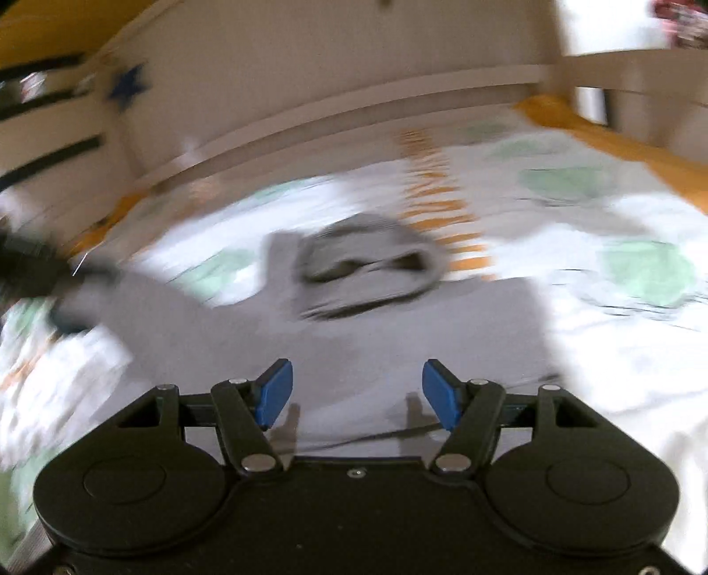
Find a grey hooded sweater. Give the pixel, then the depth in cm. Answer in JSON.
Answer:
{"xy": [363, 319], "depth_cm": 29.6}

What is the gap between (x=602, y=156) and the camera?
459mm

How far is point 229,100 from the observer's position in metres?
1.12

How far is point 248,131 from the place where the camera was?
1155 mm

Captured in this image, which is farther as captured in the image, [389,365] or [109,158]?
[109,158]

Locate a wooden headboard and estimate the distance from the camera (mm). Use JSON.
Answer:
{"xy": [354, 111], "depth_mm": 1092}

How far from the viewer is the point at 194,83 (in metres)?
1.08

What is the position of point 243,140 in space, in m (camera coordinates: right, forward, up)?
(-0.465, 1.179, 0.606)

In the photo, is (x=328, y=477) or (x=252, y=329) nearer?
(x=328, y=477)

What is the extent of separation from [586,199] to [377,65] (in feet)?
3.13

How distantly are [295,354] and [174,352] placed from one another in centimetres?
17.0

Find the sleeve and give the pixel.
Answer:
[146, 305]

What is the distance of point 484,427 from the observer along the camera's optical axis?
0.07m

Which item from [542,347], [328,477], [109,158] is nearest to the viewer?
[328,477]

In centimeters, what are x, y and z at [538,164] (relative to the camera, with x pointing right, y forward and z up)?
(34.3, 52.9, 24.0)

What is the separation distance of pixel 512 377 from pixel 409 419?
2.83 inches

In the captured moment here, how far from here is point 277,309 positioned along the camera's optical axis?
13.70 inches

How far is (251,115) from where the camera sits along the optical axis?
1.15m

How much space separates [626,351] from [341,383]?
0.706 ft

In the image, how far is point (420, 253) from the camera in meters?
0.31
